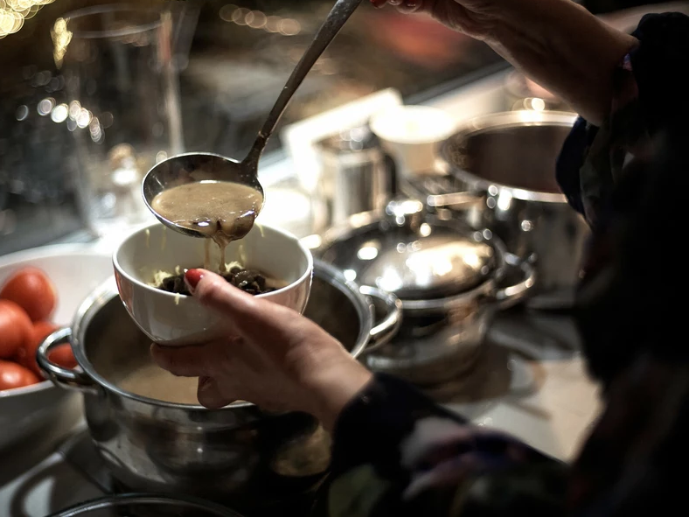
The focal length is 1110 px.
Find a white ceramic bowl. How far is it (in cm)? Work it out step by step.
Pixel: (191, 255)
Edge pixels: (117, 289), (312, 263)
Size in pixels = sqrt((312 - 117)^2 + (289 - 263)^2) = 197 px
Actual size: about 14.7 cm
Distance from the camera = focal length * actual size / size in pixels = 1110 * 14.7 / 197 = 82.8 cm
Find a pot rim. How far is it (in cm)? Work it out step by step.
Pixel: (111, 294)
Edge pixels: (73, 353), (371, 313)
Size in pixels = sqrt((371 - 73)^2 + (353 - 313)^2) = 301 px
Actual size: about 24.0 cm
Distance from the camera = focal length * actual size / size in pixels = 1110 * 24.0 / 301 = 88.5 cm
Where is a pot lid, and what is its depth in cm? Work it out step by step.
Pixel: (414, 254)
Edge pixels: (326, 247), (497, 261)
Size in pixels = sqrt((497 - 326)^2 + (261 - 247)^2) = 172 px
Actual size: about 15.4 cm
Distance from the camera = focal length * actual size / size in pixels = 1110 * 15.4 / 172 = 99.4 cm
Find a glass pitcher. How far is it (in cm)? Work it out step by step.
Pixel: (116, 107)
Edge pixels: (116, 4), (118, 228)
Size in pixels = sqrt((118 - 116)^2 + (228 - 4)^2) = 224 px
Actual size: about 23.9 cm
Distance from the camera = focal length * actual size / size in pixels = 1110 * 23.9 / 224 = 118.4 cm
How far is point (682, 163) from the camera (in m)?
0.568
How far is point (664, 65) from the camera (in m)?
0.870
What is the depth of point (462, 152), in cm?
119.0
